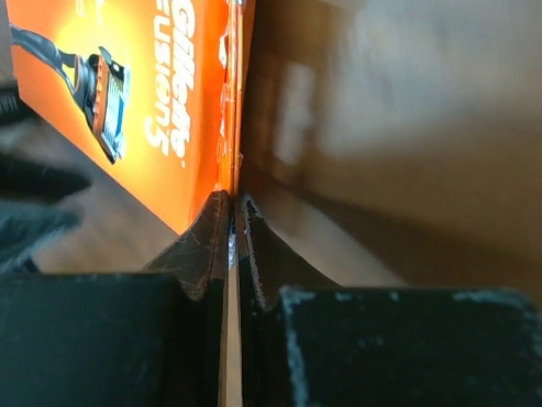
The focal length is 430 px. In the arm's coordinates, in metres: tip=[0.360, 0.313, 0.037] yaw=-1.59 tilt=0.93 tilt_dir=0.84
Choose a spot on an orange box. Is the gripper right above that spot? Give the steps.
Orange box: at (132, 37)
Going straight down, the gripper lands at: (276, 183)
Offset right in the image: about -0.046 m
Offset up in the image: about 0.053 m
Image right, in the arm's axes = (cos(yaw), sin(yaw)) = (cos(-1.59), sin(-1.59)) = (-0.019, -1.000)
Image up, in the arm's axes = (-sin(yaw), cos(yaw)) = (1.000, -0.019)
Move = offset right * image right + offset up * image up = -0.046 * (-0.019, -1.000) + 0.053 * (1.000, -0.019) = (0.054, 0.045) m
Goal = tip + move = (0.360, 0.313) + (0.054, 0.045) = (0.414, 0.358) m
Length of the move = sqrt(0.054^2 + 0.045^2) = 0.070 m
Lined up (within 0.02 m)? 0.070 >= 0.02, so no
